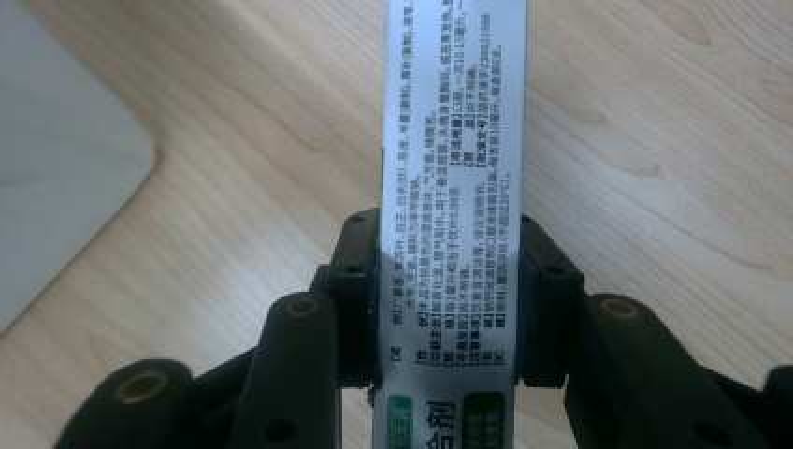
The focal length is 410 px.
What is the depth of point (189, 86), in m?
0.18
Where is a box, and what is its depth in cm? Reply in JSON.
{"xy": [453, 141], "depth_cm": 8.1}
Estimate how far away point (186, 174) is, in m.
0.18
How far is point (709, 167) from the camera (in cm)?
17.9
